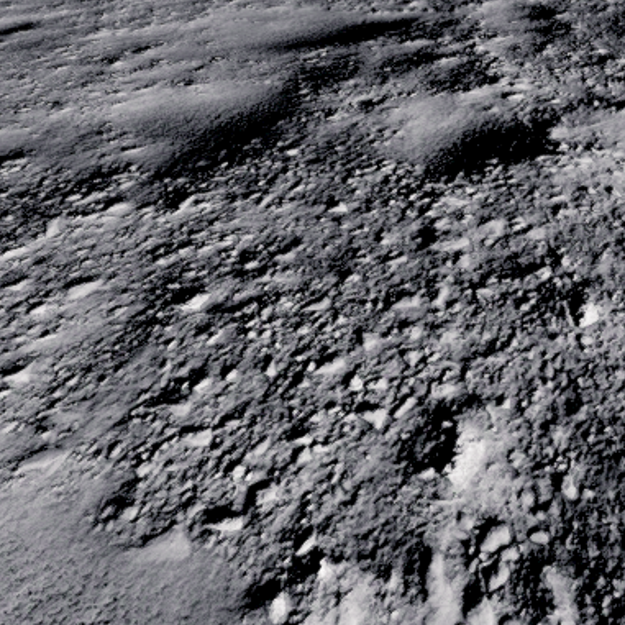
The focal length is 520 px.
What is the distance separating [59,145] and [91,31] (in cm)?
215

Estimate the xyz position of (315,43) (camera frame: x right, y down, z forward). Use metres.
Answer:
(0.03, -1.82, 3.36)

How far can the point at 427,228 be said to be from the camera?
5.60 feet

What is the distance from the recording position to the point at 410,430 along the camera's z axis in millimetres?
1167

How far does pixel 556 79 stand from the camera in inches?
102

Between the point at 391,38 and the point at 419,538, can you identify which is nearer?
the point at 419,538

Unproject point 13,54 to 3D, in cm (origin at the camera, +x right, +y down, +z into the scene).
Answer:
(-204, -179, 365)

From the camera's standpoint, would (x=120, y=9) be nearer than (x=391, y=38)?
No

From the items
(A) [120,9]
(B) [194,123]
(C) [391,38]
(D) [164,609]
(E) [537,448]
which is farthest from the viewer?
(A) [120,9]

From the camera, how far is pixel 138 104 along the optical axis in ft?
9.06

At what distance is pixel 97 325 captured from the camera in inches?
60.0

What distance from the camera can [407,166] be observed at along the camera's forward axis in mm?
2027

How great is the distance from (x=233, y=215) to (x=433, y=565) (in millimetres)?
1303

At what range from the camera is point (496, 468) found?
3.54 ft

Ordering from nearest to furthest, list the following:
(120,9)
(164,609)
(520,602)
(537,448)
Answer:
(520,602) < (164,609) < (537,448) < (120,9)

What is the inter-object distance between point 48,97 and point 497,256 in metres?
2.65

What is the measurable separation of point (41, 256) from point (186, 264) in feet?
1.63

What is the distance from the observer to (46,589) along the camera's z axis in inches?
40.6

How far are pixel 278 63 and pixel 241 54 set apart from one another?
0.33 meters

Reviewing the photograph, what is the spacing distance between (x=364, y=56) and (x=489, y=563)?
2947 mm

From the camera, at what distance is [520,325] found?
1351 millimetres

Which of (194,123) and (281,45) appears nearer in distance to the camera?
(194,123)

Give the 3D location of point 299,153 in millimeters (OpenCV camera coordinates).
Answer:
(-49, -687, 2191)
